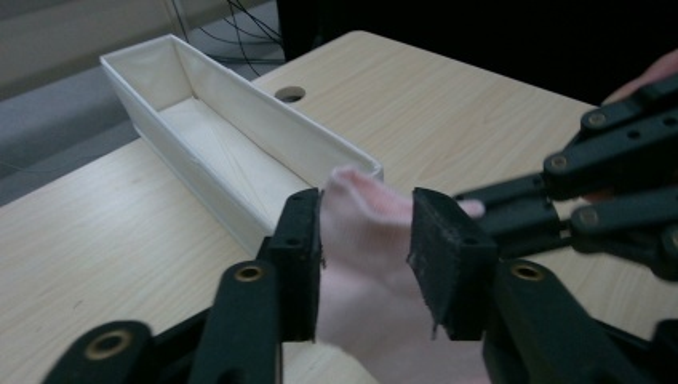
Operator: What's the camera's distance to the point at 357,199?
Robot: Approximately 4.9 inches
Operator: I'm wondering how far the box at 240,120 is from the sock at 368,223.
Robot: Approximately 14.2 inches
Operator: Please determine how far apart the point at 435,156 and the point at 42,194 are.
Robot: Approximately 19.2 inches
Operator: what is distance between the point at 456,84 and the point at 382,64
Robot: Approximately 5.1 inches
